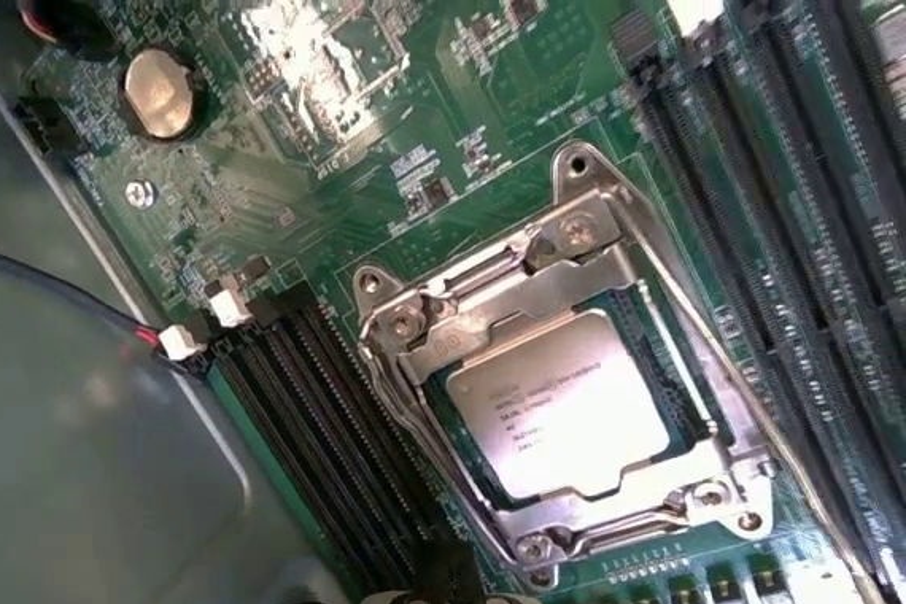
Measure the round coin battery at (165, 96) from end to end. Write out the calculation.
True size ≈ 2.1 cm
Endpoints: (139, 53), (186, 130)
Apparent size = √((186 - 139)² + (130 - 53)²) = 90 px
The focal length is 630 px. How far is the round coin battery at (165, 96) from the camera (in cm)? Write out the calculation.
Distance = focal length · true size / apparent size = 630 · 2.1 / 90 = 14.7 cm
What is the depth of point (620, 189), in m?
0.134
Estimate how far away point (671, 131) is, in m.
0.126
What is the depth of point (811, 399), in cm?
13.5
